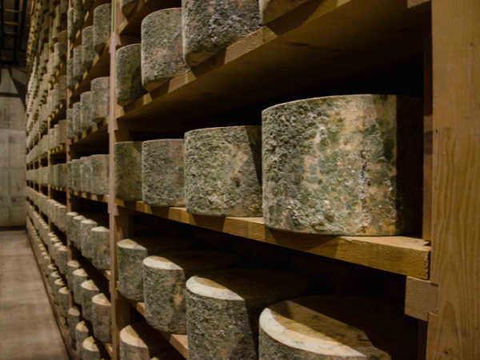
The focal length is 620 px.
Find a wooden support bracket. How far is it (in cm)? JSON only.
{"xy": [421, 298], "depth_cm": 119.1}
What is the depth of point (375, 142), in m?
1.30
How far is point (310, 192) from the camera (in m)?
1.35
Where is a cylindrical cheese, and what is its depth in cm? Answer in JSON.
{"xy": [344, 165], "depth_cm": 130.9}
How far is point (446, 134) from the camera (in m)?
1.14
